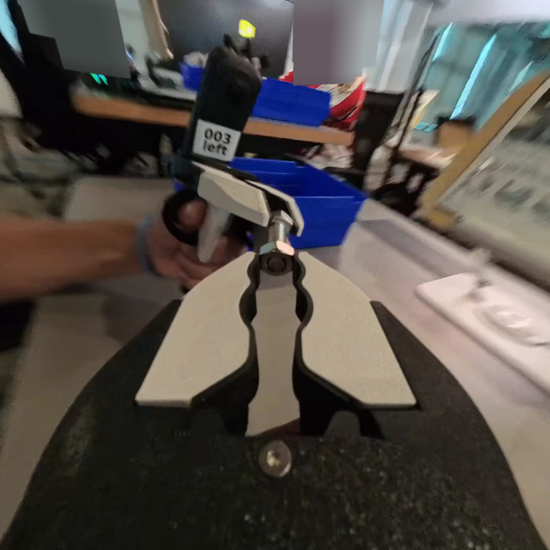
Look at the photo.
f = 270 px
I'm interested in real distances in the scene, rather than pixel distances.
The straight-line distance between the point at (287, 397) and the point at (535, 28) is 6756 millimeters.
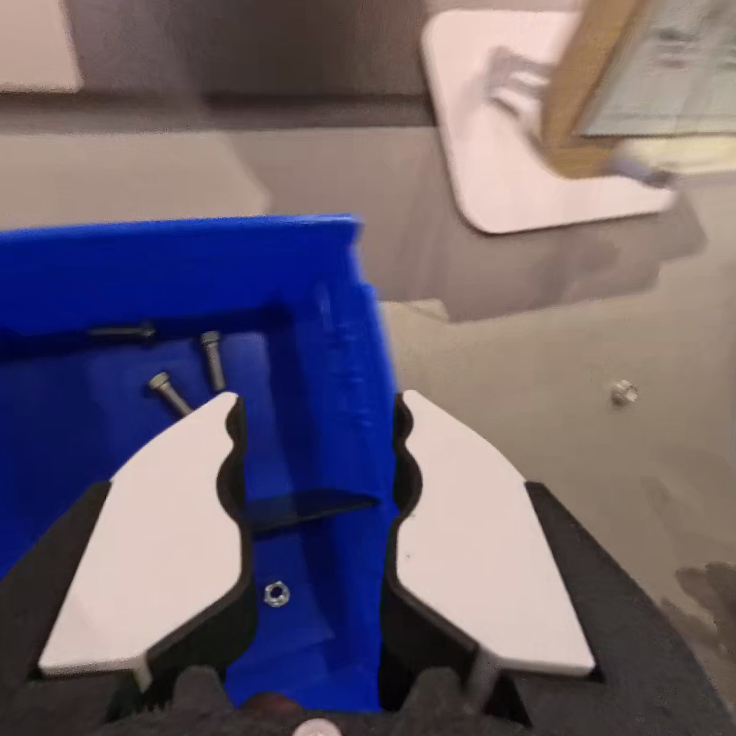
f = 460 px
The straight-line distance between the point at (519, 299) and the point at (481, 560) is 345 millimeters.
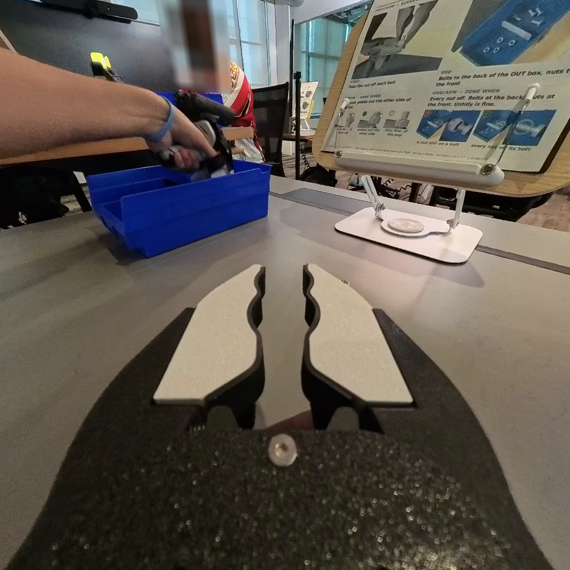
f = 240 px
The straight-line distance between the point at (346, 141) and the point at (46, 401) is 474 millimeters.
